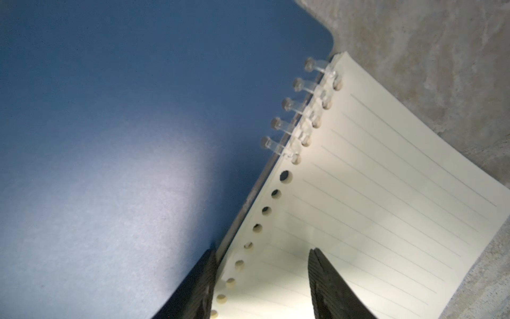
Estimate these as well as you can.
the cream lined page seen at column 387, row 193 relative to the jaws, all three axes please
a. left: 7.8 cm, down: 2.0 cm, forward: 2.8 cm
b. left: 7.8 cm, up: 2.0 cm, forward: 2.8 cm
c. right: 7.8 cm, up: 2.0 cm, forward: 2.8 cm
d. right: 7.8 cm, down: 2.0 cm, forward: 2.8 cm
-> c
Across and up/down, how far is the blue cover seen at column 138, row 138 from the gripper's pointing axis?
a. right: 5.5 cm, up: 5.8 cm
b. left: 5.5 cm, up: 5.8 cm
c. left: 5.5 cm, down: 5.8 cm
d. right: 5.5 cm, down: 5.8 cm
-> b
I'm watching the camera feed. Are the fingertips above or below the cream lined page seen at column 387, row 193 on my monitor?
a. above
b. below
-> b
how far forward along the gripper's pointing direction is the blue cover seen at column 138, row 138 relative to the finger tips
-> 1.4 cm.
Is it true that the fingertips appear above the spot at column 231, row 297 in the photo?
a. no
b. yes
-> b
